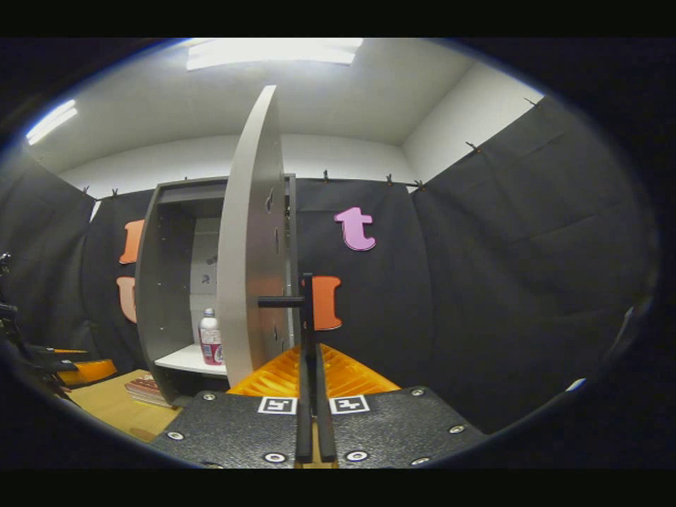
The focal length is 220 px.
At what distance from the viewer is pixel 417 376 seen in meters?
0.86

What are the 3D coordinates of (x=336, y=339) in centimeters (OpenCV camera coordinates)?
(0.3, 43.9, 89.5)

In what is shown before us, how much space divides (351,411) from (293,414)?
0.071 ft

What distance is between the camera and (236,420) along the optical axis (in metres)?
0.04

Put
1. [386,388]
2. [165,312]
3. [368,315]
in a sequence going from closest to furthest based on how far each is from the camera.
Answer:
[386,388] → [165,312] → [368,315]

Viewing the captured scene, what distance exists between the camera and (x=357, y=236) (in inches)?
41.30

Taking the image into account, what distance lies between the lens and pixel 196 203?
525mm

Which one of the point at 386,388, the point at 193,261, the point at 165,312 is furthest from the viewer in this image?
the point at 193,261

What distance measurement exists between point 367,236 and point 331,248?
19.7 cm

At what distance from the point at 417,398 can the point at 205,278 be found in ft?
2.64

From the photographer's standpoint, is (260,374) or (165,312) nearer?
(260,374)

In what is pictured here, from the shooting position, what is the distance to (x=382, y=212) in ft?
3.64

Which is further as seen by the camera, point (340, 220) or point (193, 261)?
point (340, 220)

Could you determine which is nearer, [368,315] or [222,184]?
[222,184]

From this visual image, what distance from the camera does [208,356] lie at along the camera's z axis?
1.379 feet

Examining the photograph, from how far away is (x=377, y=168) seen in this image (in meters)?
1.70

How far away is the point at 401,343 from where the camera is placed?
911 mm

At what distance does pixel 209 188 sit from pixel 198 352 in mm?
596

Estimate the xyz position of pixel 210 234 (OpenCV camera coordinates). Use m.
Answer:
(-0.483, -0.092, 0.714)

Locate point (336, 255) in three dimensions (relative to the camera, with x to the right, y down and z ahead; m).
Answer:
(-0.008, 0.013, 1.011)

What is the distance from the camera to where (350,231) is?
1.05 metres

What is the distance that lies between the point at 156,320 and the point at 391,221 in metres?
1.12

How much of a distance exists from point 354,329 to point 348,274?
0.29 metres
